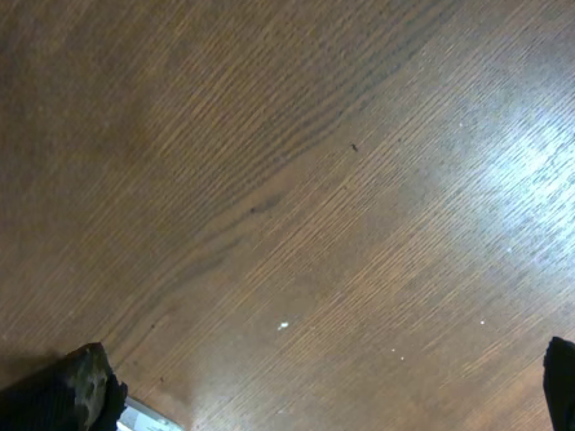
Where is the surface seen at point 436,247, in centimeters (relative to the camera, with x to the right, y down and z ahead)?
(9.3, 2.0, 25.7)

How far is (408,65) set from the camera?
21.9cm

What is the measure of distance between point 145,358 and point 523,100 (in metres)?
0.282

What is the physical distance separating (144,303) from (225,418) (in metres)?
0.106

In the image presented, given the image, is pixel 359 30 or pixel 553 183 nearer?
pixel 359 30

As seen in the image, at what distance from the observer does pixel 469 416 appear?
0.306m

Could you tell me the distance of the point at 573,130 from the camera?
0.761 feet

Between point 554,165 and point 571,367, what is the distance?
19.8 centimetres

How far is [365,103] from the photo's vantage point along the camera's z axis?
22.6 cm

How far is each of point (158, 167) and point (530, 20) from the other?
215 mm

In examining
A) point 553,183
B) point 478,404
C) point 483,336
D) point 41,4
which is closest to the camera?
point 41,4

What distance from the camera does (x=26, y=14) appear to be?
0.210 metres

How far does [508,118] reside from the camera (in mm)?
229

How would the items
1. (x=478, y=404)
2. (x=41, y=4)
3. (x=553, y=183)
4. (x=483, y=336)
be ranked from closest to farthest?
(x=41, y=4) < (x=553, y=183) < (x=483, y=336) < (x=478, y=404)

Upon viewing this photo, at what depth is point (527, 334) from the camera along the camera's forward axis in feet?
0.923

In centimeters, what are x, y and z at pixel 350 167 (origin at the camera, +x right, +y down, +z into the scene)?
(3.7, -2.8, 23.8)

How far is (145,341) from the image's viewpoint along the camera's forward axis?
0.277m

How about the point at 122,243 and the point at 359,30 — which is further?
the point at 122,243

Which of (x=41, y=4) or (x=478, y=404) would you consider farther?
(x=478, y=404)

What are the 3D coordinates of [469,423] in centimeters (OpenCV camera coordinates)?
(13.9, 15.8, 30.9)

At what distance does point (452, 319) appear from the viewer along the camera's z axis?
275mm

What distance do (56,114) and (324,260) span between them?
0.169 m

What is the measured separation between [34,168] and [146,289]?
0.304 feet
